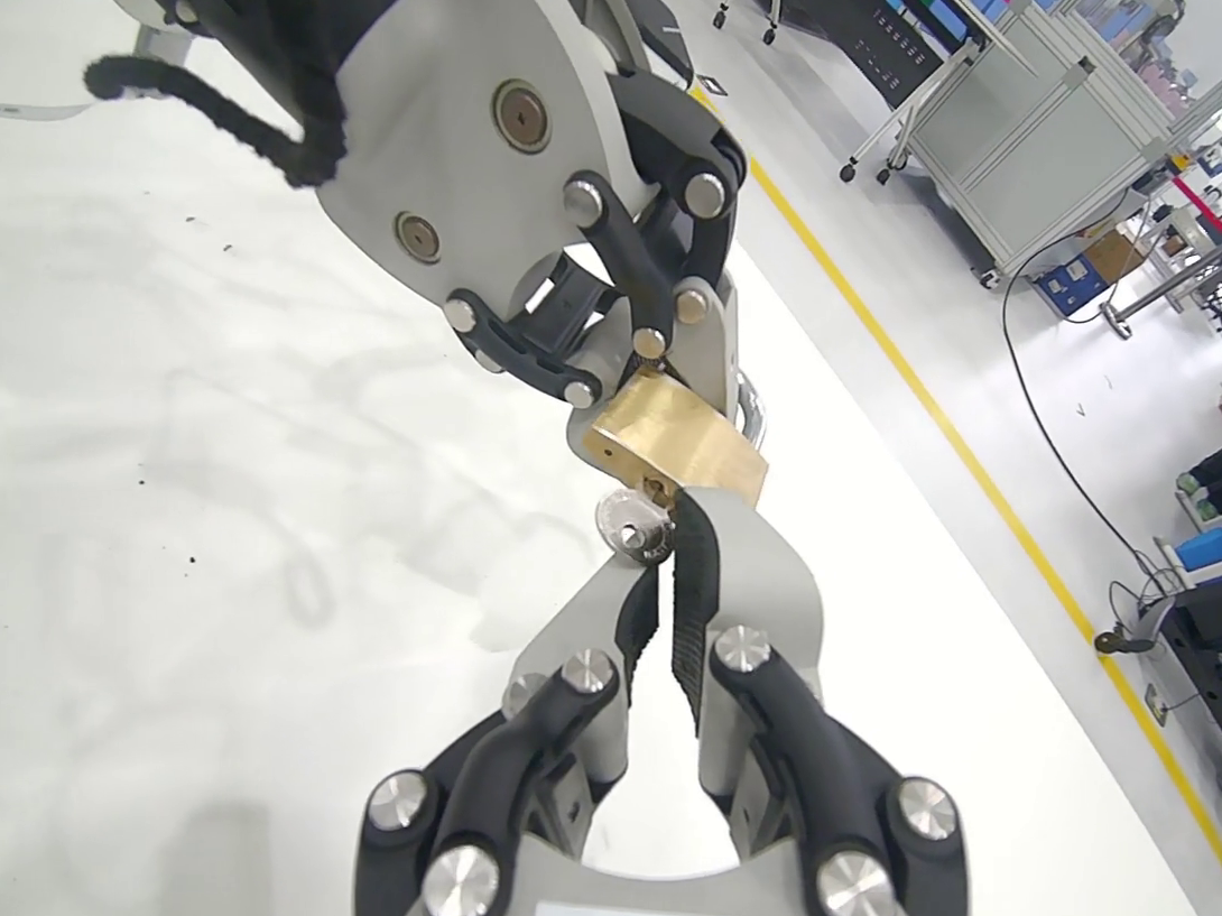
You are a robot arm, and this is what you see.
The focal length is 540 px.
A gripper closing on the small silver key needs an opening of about 18 millimetres.
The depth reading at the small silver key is 113 millimetres.
